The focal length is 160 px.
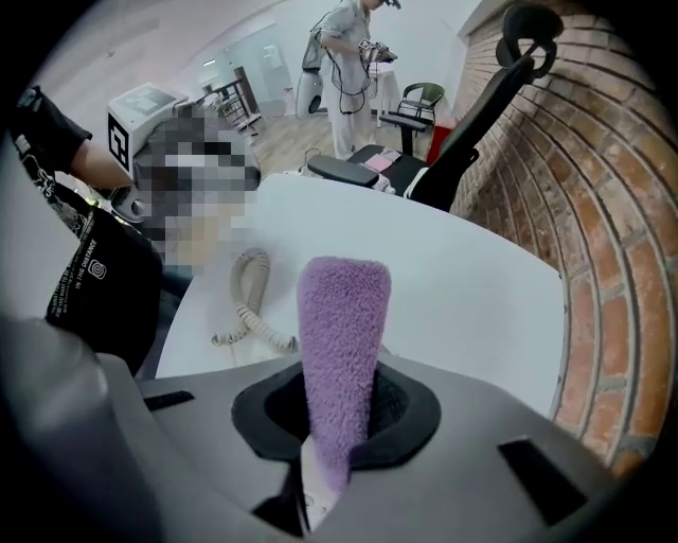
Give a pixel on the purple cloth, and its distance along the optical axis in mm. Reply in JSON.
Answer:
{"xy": [341, 340], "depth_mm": 61}

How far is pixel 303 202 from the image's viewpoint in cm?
24.2

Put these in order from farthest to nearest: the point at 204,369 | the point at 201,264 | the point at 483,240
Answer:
the point at 201,264
the point at 483,240
the point at 204,369

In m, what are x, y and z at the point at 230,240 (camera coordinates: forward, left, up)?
(0.229, 0.182, 0.050)

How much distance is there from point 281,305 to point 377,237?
0.149 m

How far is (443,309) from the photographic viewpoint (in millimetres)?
162

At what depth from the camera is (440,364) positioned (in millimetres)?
140

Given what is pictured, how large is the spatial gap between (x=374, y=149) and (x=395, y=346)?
1.016 metres

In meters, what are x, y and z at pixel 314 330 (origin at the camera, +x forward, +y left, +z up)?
(0.064, 0.012, -0.025)

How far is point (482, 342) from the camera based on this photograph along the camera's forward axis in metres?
0.141

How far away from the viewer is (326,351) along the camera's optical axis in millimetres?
61

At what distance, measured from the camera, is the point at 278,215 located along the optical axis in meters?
0.236

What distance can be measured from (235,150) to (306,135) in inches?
100.38

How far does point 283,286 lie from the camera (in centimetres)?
19.0

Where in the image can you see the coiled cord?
(250, 309)

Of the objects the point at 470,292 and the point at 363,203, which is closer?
the point at 470,292

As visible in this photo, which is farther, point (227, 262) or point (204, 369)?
point (227, 262)

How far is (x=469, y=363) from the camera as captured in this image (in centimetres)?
13.5

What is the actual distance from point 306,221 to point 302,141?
2.356 meters
